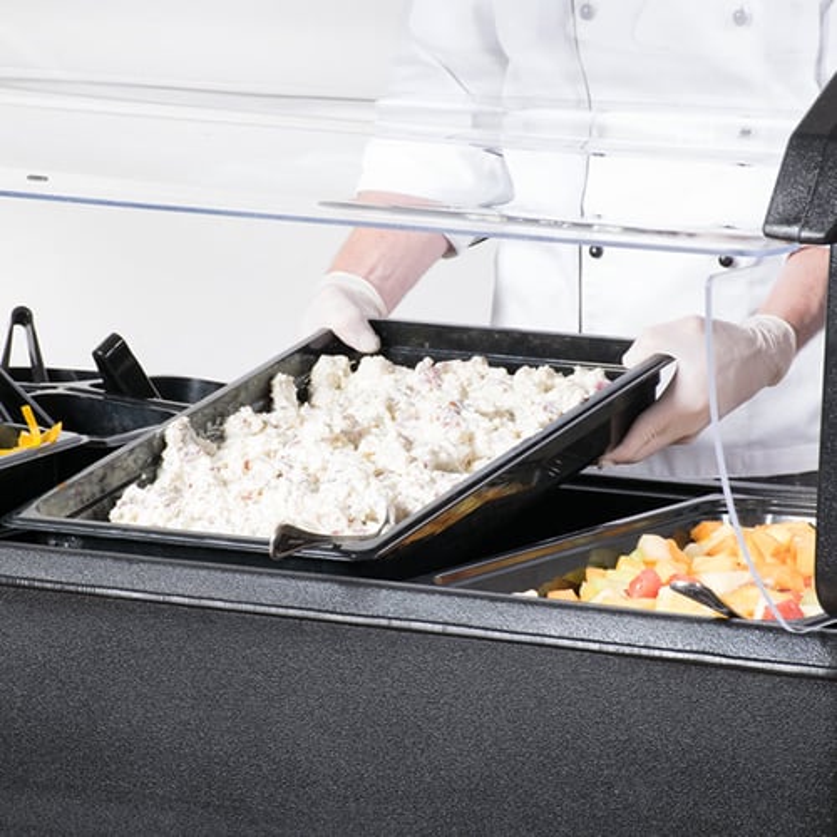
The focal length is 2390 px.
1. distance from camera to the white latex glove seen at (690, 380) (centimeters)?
203 cm
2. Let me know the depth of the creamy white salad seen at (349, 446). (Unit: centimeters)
194 cm
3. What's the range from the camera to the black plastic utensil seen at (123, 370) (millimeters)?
2204 mm
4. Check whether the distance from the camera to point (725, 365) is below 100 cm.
no
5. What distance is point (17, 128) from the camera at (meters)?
1.82 m
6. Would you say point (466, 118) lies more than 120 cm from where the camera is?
yes
